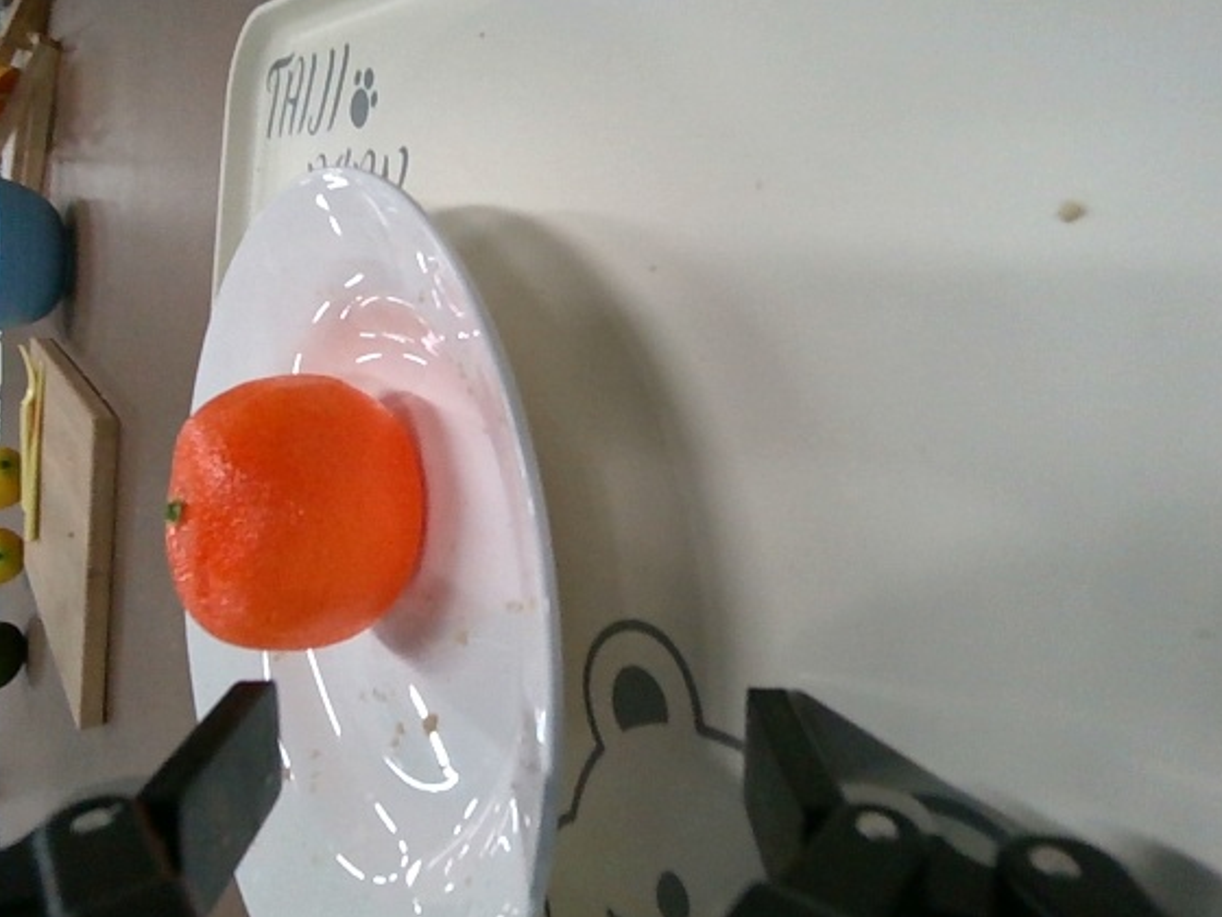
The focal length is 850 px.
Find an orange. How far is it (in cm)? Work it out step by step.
Pixel: (295, 496)
Endpoints: (295, 376), (295, 649)
Apparent size = 649 - 376 = 273 px
Physical size: about 6.8 cm
Depth = focal length * physical size / apparent size = 850 * 6.8 / 273 = 21.2 cm
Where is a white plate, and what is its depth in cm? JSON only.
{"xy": [422, 725], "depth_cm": 22.2}
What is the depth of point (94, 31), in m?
0.642
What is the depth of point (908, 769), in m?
0.122
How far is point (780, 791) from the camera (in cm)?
12.3
